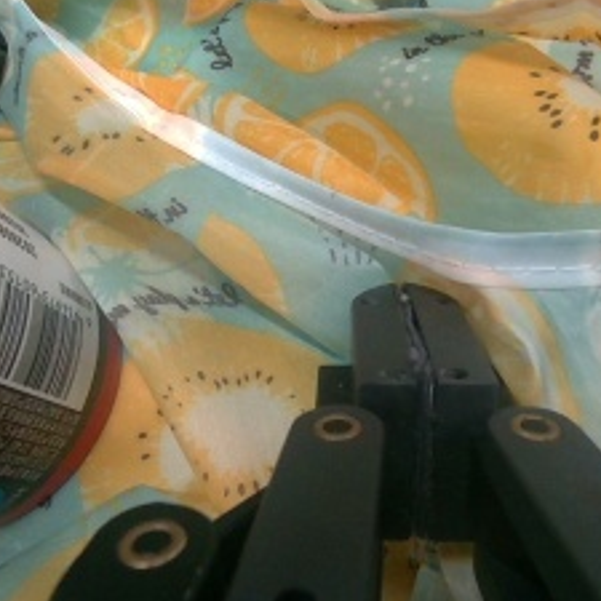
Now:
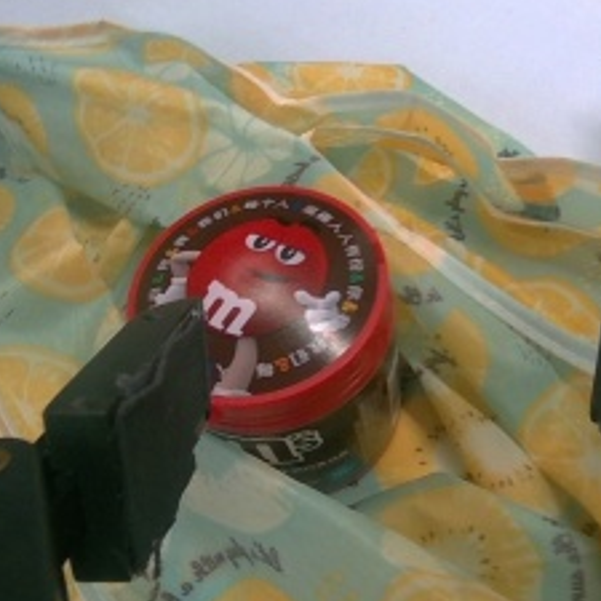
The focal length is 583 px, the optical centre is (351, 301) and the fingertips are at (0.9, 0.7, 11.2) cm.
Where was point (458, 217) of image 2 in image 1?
[218, 30]
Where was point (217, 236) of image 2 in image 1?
out of view
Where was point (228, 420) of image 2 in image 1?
out of view
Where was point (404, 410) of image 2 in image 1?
[126, 371]
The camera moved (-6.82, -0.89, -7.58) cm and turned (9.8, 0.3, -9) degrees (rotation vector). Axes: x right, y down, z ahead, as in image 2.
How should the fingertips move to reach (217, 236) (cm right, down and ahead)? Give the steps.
Same point in image 1: out of view, so can't triangulate
Depth ≈ 14.8 cm
Right of the camera = (x − centre x) × depth ÷ focal length = (217 − 351) × 14.8 ÷ 583 = -3.4 cm
Down from the camera = (y − centre y) × depth ÷ focal length = (236 − 301) × 14.8 ÷ 583 = -1.7 cm
From the fingertips = (right, down, depth) − fingertips = (-3.4, -1.7, 14.8) − (0.9, 0.7, 11.2) = (-4.3, -2.4, 3.6) cm
Is that point where the fingertips would close? no
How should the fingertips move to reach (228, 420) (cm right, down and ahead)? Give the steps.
Same point in image 1: out of view, so can't triangulate
Depth ≈ 12.9 cm
Right of the camera = (x − centre x) × depth ÷ focal length = (228 − 351) × 12.9 ÷ 583 = -2.7 cm
Down from the camera = (y − centre y) × depth ÷ focal length = (420 − 301) × 12.9 ÷ 583 = 2.6 cm
From the fingertips = (right, down, depth) − fingertips = (-2.7, 2.6, 12.9) − (0.9, 0.7, 11.2) = (-3.6, 1.9, 1.7) cm
Is that point where the fingertips would close? no
